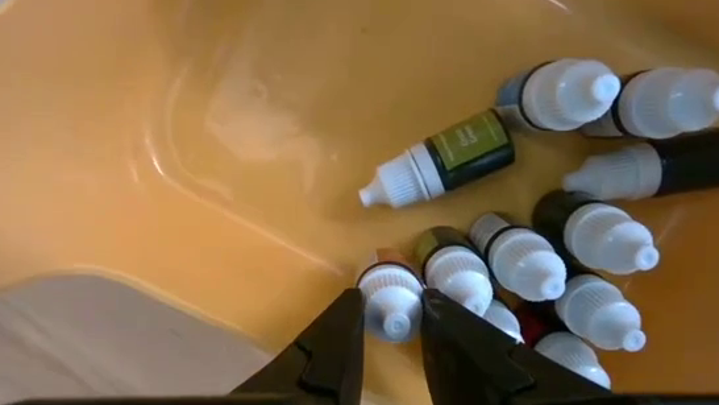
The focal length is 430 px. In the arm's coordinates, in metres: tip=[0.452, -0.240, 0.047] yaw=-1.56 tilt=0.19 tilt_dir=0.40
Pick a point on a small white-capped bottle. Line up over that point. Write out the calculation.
Small white-capped bottle: at (522, 257)
Going straight down, the gripper lands at: (395, 304)
Offset right in the picture ≈ 0.034 m
Offset up in the picture ≈ 0.011 m
Picture right, in the arm's axes = (cos(yaw), sin(yaw)) = (cos(-1.56), sin(-1.56)) = (0.011, -1.000)
Picture up, in the arm's axes = (-sin(yaw), cos(yaw)) = (1.000, 0.011)
Move = offset right * picture right + offset up * picture up = 0.034 * (0.011, -1.000) + 0.011 * (1.000, 0.011) = (0.011, -0.034) m
New position = tip + move = (0.452, -0.240) + (0.011, -0.034) = (0.463, -0.274) m
Length of the move = sqrt(0.011^2 + (-0.034)^2) = 0.036 m
Lined up before moving (within 0.02 m)? 0.036 >= 0.02, so no
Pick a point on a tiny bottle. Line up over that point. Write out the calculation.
Tiny bottle: at (673, 99)
Going straight down, the gripper lands at: (395, 304)
Offset right in the picture ≈ 0.067 m
Offset up in the picture ≈ 0.051 m
Picture right, in the arm's axes = (cos(yaw), sin(yaw)) = (cos(-1.56), sin(-1.56)) = (0.011, -1.000)
Picture up, in the arm's axes = (-sin(yaw), cos(yaw)) = (1.000, 0.011)
Move = offset right * picture right + offset up * picture up = 0.067 * (0.011, -1.000) + 0.051 * (1.000, 0.011) = (0.052, -0.066) m
New position = tip + move = (0.452, -0.240) + (0.052, -0.066) = (0.504, -0.306) m
Length of the move = sqrt(0.052^2 + (-0.066)^2) = 0.084 m
Lined up before moving (within 0.02 m)? 0.084 >= 0.02, so no
